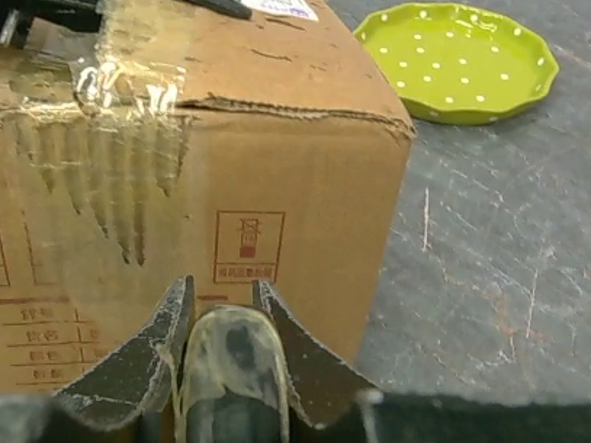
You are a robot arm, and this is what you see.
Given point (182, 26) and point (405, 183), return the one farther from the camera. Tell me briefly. Of point (182, 26) and point (405, 183), the more distant from the viewpoint is point (405, 183).
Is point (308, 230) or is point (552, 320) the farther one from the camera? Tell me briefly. Looking at point (308, 230) and point (552, 320), the one further back is point (552, 320).
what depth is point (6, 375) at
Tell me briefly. Measured from the camera, point (6, 375) is 19.8cm away.
